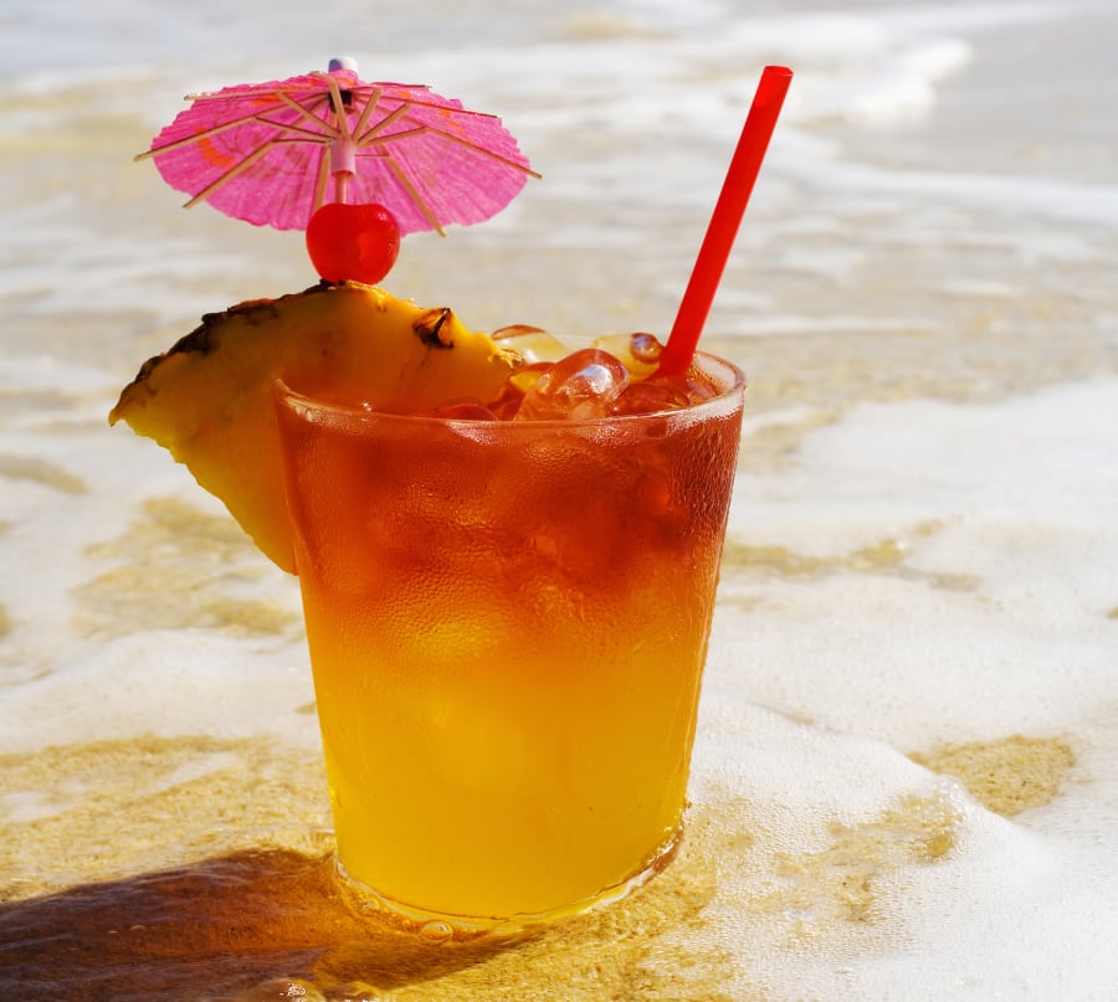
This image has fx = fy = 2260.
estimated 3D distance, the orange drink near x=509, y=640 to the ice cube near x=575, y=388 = 2 inches
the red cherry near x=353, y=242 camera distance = 18 inches
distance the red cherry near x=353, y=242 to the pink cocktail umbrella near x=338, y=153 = 1 inch
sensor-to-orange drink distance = 18 inches
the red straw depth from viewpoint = 18 inches
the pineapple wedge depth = 18 inches
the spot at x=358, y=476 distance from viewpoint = 17 inches
